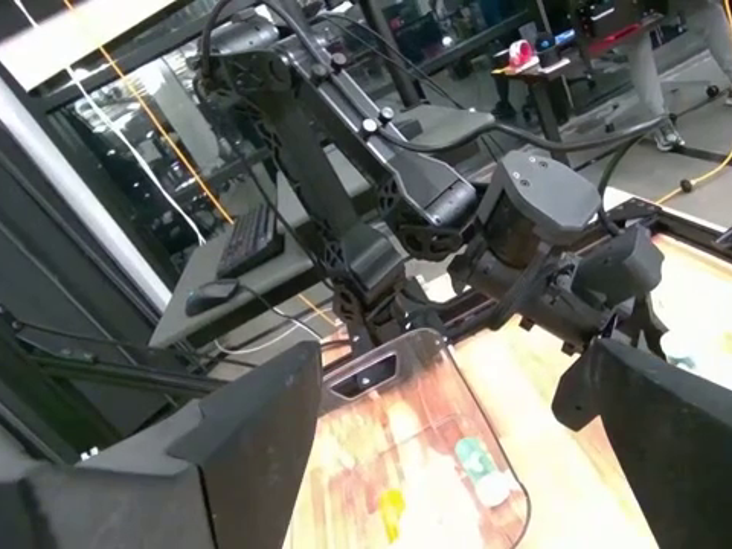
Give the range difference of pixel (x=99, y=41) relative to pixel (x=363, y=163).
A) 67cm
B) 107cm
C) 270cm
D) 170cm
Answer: C) 270cm
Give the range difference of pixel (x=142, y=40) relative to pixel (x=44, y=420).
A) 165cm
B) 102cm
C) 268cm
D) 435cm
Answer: C) 268cm
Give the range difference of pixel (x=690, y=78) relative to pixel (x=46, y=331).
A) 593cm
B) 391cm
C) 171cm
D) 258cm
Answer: D) 258cm
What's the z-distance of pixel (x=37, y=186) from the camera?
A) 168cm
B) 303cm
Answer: B) 303cm
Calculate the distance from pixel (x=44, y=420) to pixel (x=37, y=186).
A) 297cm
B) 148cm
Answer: A) 297cm
